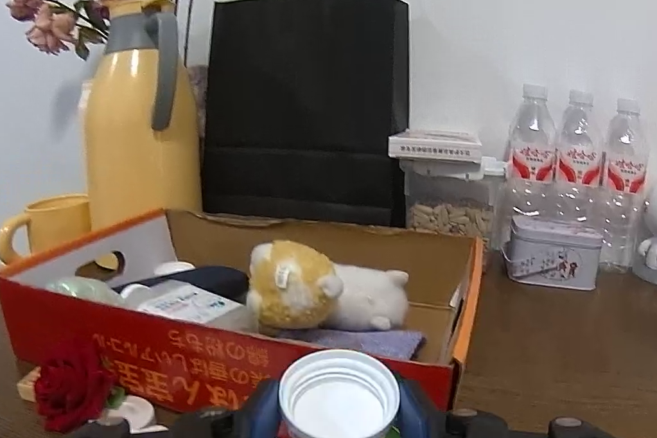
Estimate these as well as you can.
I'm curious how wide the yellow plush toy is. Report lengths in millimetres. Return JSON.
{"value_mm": 59}
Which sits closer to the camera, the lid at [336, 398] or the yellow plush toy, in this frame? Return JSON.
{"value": "lid"}
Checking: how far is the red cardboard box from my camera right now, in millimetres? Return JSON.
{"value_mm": 246}
